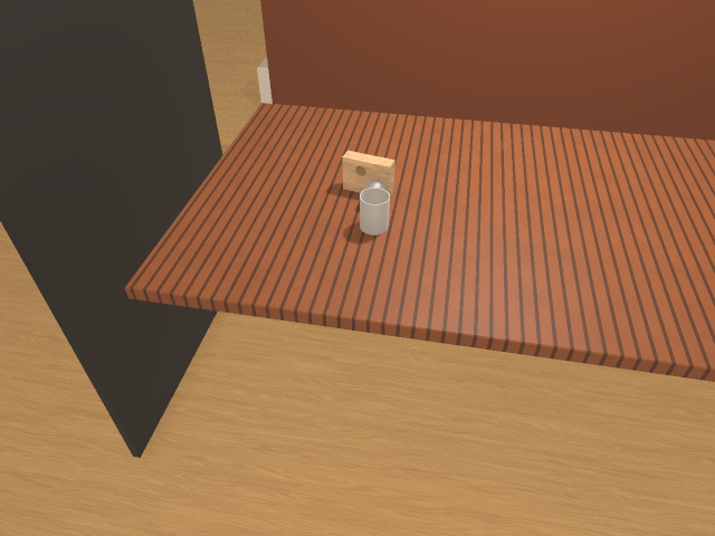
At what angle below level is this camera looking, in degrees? 42 deg.
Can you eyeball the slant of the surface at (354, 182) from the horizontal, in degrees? 90 deg.
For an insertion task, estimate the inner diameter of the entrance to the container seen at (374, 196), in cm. 5 cm.
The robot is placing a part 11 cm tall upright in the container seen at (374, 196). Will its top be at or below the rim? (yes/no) No.
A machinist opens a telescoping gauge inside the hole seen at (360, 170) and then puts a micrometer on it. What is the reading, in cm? 2 cm.
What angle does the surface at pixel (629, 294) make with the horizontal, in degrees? 0 deg.
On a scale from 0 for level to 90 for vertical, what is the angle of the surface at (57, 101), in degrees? 90 deg.
